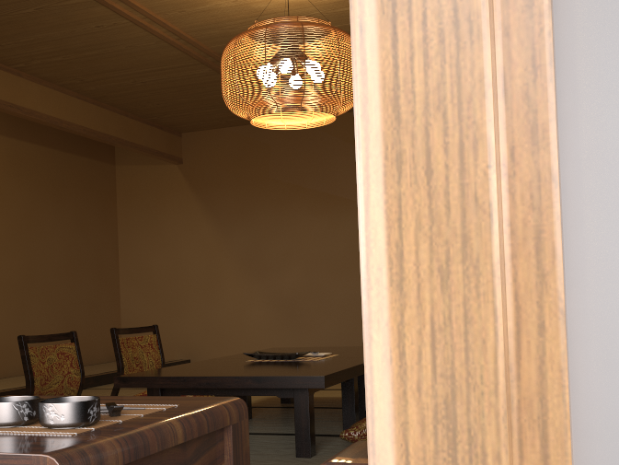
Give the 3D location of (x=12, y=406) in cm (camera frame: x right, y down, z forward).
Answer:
(-41, 24, 111)

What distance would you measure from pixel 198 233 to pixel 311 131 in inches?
63.1

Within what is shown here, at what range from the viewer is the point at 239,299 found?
839cm

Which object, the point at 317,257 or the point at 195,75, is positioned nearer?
the point at 195,75

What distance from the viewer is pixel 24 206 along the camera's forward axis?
7.42 metres

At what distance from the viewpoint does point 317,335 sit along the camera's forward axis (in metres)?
8.10

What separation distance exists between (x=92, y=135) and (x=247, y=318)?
2472 mm

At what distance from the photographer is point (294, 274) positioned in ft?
27.0

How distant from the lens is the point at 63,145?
807 cm

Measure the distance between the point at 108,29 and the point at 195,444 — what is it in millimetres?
4657

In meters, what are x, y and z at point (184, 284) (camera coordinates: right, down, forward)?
(-1.33, 0.56, 8.61)

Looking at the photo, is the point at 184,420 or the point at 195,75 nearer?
the point at 184,420

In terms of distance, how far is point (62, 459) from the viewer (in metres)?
0.91

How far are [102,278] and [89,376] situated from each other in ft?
6.20

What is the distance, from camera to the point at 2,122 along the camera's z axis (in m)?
7.23

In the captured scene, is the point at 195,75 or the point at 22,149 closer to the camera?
the point at 195,75

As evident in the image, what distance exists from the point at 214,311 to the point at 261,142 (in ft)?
5.97

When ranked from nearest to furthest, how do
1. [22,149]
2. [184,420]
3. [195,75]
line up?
[184,420], [195,75], [22,149]

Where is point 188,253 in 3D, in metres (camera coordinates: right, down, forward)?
(-1.29, 0.23, 8.62)

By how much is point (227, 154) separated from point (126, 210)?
1.33 meters

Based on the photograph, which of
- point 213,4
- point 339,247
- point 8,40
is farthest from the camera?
point 339,247

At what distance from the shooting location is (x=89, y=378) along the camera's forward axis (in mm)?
6758

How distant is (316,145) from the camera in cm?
824
